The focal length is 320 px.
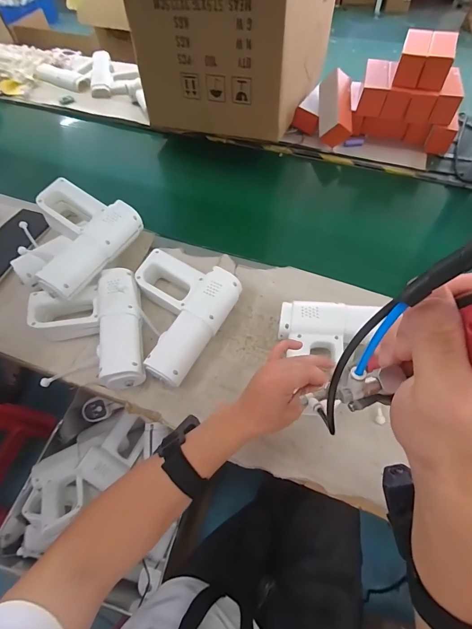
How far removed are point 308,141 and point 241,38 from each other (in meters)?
0.301

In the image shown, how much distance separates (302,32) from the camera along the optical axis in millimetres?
744

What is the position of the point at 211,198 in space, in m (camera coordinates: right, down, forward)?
(-0.088, -0.424, 1.182)

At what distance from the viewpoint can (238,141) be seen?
91.4cm

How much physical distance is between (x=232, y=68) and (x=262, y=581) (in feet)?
3.273

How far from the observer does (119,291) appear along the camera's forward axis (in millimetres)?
551

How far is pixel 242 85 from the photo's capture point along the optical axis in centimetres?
74.5

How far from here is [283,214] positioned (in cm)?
113.1

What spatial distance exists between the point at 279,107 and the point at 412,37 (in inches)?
15.22

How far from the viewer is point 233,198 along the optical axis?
3.818ft

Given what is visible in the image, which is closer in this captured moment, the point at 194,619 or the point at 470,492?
the point at 470,492

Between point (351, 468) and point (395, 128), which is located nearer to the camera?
point (351, 468)

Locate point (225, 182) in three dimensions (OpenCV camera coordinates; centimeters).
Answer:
(-3.7, -45.6, 112.1)

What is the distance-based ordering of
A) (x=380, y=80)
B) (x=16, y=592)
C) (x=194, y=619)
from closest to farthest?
(x=16, y=592), (x=194, y=619), (x=380, y=80)

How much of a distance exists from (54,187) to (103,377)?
0.397 m

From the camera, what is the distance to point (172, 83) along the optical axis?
795mm

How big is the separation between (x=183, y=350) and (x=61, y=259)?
26.5cm

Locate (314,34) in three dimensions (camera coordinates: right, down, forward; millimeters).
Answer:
(204, -731, 845)

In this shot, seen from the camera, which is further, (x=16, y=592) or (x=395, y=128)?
(x=395, y=128)

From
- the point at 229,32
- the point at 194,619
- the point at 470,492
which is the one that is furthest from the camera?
the point at 229,32

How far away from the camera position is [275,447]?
18.71 inches

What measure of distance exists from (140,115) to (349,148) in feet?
2.248

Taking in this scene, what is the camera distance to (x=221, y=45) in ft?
2.302
